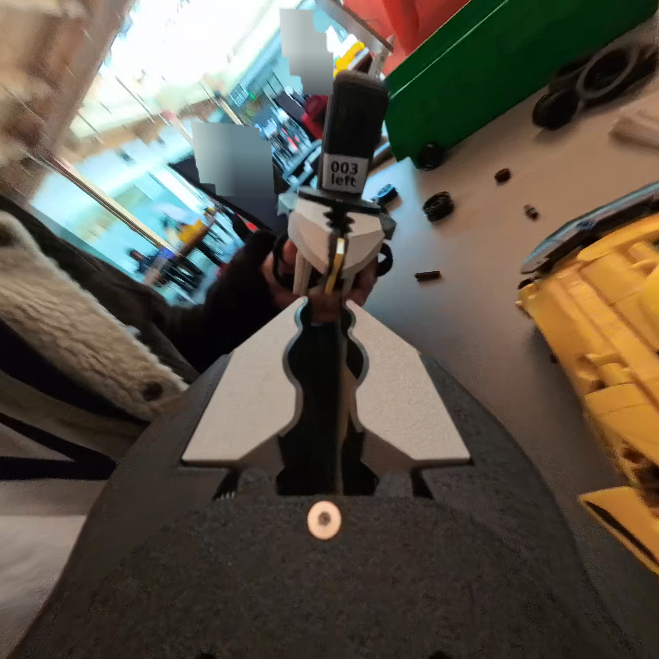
the plate near (337, 265) z distance from camera = 0.13m
camera-to-pixel (250, 224) distance = 2.18m
pixel (144, 485) or pixel (113, 13) in front = pixel (144, 485)
